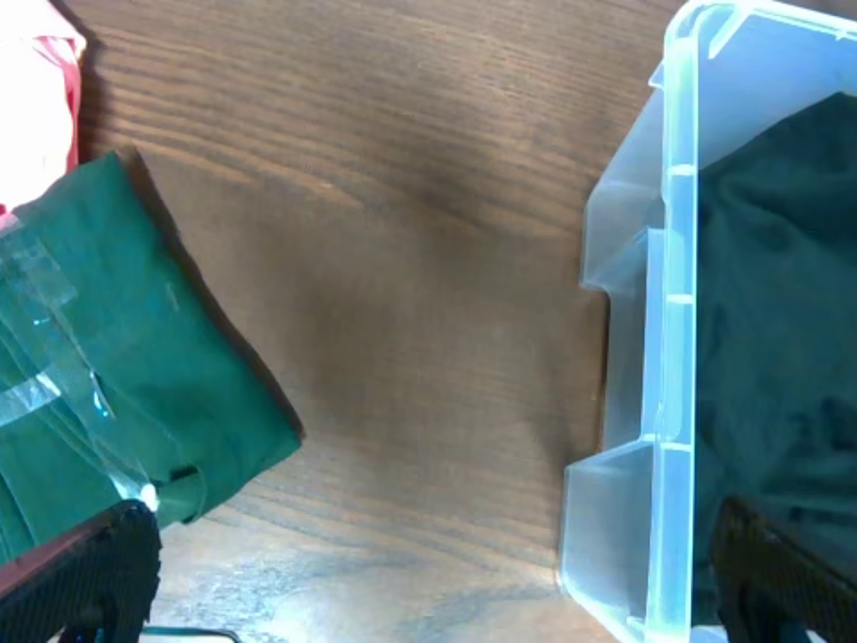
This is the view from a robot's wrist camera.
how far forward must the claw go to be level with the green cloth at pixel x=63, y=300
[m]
0.160
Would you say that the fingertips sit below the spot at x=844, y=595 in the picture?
no
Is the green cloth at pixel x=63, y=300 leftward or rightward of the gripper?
left
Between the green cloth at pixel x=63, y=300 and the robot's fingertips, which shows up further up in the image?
the green cloth at pixel x=63, y=300
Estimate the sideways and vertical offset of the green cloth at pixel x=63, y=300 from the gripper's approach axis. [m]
left by 0.157, then down by 0.031
